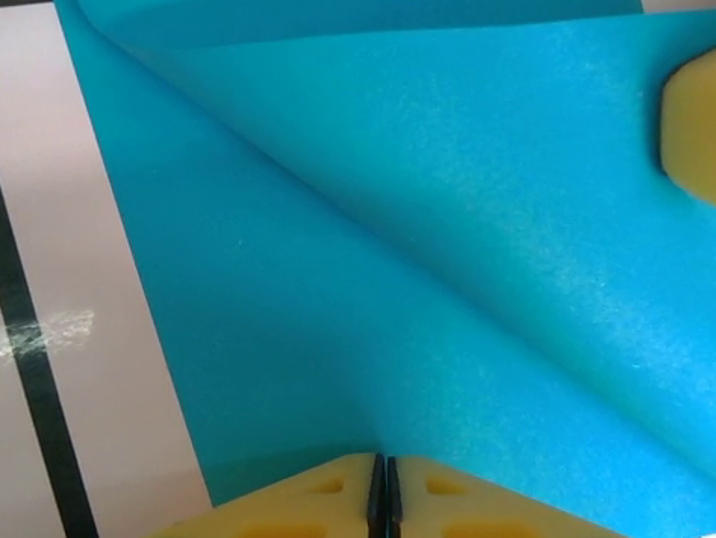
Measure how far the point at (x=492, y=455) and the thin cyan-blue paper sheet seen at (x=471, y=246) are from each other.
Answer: 3.7 cm
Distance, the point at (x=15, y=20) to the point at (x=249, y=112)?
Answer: 3.4 cm
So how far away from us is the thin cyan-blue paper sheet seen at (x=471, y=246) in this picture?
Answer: 8.5 cm
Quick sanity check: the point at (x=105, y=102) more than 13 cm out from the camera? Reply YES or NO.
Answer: NO
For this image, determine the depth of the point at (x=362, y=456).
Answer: 8.8 cm
